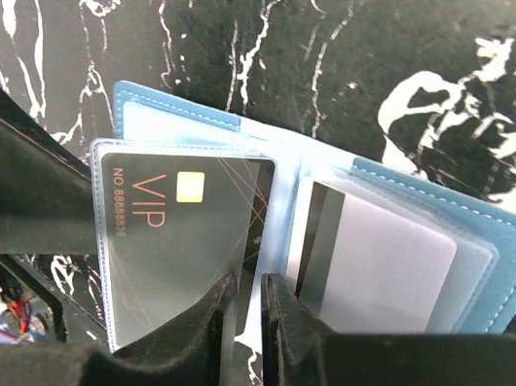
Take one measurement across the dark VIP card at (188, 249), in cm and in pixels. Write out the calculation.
True size: about 5.1 cm
Endpoints: (108, 249), (259, 249)
Size in the image = 259 - 108 = 151 px
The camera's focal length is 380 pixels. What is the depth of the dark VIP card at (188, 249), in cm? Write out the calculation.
Depth = focal length * true size / size in the image = 380 * 5.1 / 151 = 12.8 cm
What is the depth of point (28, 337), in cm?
36.3
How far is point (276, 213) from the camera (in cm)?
13.1
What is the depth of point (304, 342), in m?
0.081
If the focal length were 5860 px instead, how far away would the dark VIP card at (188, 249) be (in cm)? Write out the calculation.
Depth = focal length * true size / size in the image = 5860 * 5.1 / 151 = 197.9 cm
